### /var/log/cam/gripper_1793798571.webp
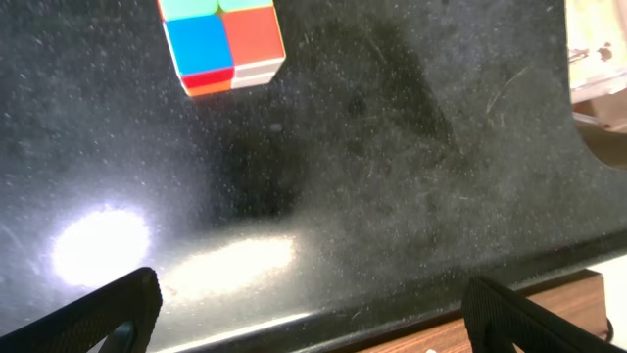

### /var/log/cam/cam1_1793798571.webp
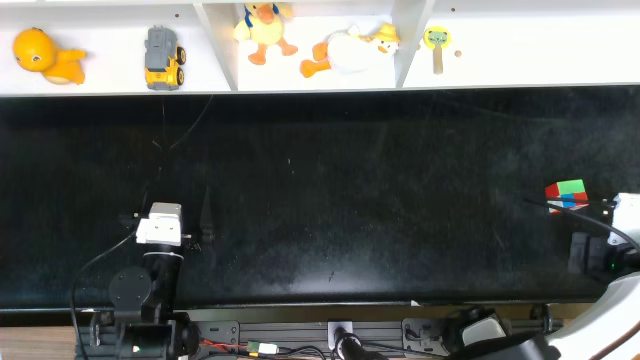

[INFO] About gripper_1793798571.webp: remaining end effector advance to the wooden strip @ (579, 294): 0.11 m
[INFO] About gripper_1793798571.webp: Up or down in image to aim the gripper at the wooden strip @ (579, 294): down
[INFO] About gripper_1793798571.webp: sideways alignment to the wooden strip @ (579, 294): right 0.21 m
